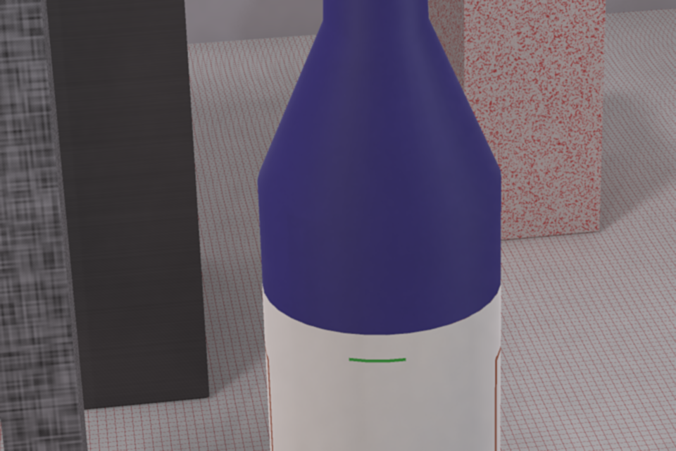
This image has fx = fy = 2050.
How far back from the lens is the spot at pixel (420, 408)?
A: 6.8 inches
B: 16.2 inches
C: 10.5 inches
D: 24.9 inches
D
What's the as-the-crow-flies distance from the spot at pixel (420, 387) to the spot at pixel (248, 308)?
A: 83.5 inches
B: 224.3 inches
C: 136.9 inches
A
Is the spot at pixel (330, 214) nearer the camera than the spot at pixel (248, 308) is?
A: No
B: Yes
B
the depth at the spot at pixel (27, 22)?
A: 65.5 inches
B: 30.4 inches
C: 141.0 inches
A
Depth check: is the spot at pixel (420, 387) in front of the spot at pixel (42, 337) from the camera's point of view?
A: No
B: Yes
B
Is the spot at pixel (441, 290) nearer than 10 inches to the camera or not?
A: No
B: Yes
A
